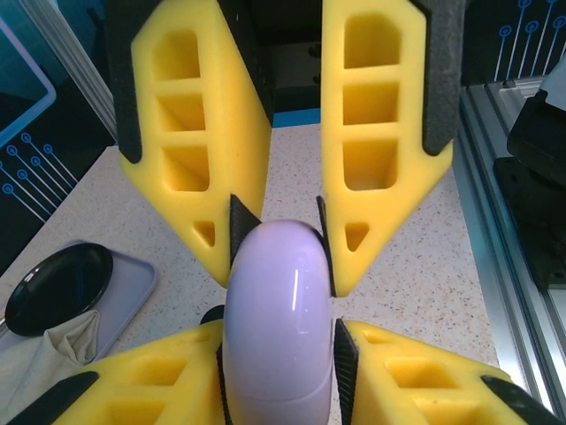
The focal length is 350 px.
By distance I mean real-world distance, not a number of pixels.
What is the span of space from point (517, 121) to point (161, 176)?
371 millimetres

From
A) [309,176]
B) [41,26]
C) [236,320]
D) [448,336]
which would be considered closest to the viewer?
[236,320]

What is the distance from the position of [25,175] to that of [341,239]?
2.358 feet

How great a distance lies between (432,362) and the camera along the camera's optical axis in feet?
0.21

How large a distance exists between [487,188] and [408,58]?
1.525 ft

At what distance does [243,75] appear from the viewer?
8.5 cm

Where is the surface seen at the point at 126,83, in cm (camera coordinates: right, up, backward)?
(-3.3, 2.7, -7.2)

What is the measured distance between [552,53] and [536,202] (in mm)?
346

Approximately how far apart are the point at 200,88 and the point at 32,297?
546 millimetres

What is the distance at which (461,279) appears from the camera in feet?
1.22

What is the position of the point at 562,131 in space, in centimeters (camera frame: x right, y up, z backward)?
(24.3, 7.0, -29.6)

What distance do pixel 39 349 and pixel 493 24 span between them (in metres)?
0.77

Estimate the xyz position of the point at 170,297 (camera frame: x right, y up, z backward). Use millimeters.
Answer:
(-147, -111, -449)

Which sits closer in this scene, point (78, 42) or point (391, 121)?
point (391, 121)

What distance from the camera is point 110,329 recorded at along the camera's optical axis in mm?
431

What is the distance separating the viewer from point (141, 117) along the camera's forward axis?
73 millimetres

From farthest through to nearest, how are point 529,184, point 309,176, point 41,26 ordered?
point 41,26 → point 309,176 → point 529,184

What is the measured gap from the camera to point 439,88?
0.205 ft

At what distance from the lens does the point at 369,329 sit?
0.08 meters

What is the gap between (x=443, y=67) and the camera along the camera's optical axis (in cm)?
6.2

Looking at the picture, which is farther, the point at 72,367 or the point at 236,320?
the point at 72,367

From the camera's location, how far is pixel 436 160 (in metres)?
0.07
